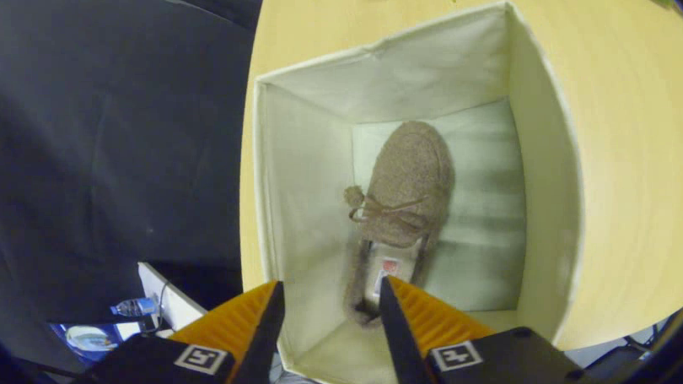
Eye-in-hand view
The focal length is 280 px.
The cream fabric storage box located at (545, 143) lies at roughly 5.4 in from the camera.
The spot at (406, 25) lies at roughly 11.5 in from the camera.
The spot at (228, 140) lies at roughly 36.2 in from the camera.
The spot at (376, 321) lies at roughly 9.6 in from the camera.
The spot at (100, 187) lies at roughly 23.3 in from the camera.
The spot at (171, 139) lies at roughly 29.5 in from the camera.
